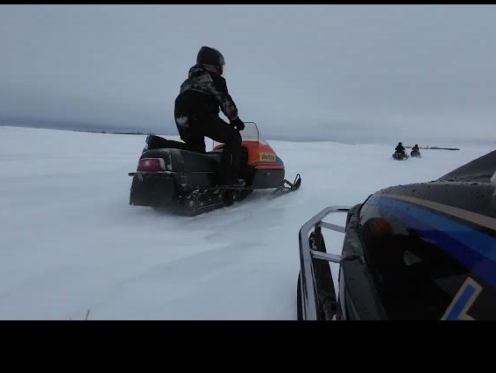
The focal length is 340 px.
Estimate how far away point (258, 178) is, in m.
4.234
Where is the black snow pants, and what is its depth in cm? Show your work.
Pixel: (219, 136)
Edge pixels: (193, 119), (239, 169)
Size in the image = √((239 − 193)² + (169 − 119)²) = 68 px
True size ≈ 76.3 cm
Distance from the camera = focal length × true size ÷ size in the image = 340 × 76.3 ÷ 68 = 381.5 cm
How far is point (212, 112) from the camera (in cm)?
369.4
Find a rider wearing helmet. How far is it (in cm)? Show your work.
Pixel: (207, 113)
Edge pixels: (200, 50), (226, 183)
Size in the image = √((226 − 200)² + (183 − 50)²) = 136 px
True size ≈ 148.3 cm
Distance from the camera = focal length × true size ÷ size in the image = 340 × 148.3 ÷ 136 = 370.8 cm
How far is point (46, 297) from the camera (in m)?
1.910
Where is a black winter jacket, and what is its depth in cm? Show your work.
Pixel: (203, 96)
Edge pixels: (173, 113), (225, 83)
Size in the image = √((225 − 173)² + (113 − 83)²) = 60 px
True size ≈ 64.5 cm
Distance from the camera = focal length × true size ÷ size in the image = 340 × 64.5 ÷ 60 = 365.5 cm
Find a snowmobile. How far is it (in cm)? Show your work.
Pixel: (201, 175)
Edge pixels: (132, 182), (299, 175)
Size in the image = √((299 − 132)² + (182 − 175)²) = 167 px
True size ≈ 169.0 cm
Distance from the camera = focal length × true size ÷ size in the image = 340 × 169.0 ÷ 167 = 344.1 cm
